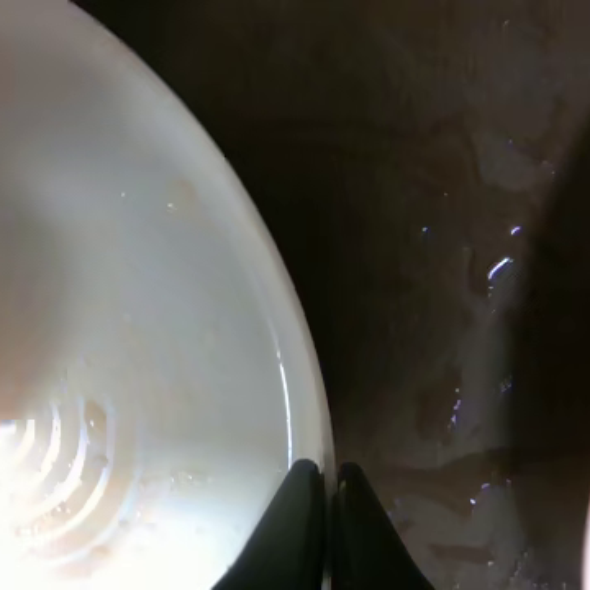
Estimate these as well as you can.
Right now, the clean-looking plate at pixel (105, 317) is 6.1 centimeters from the gripper tips.
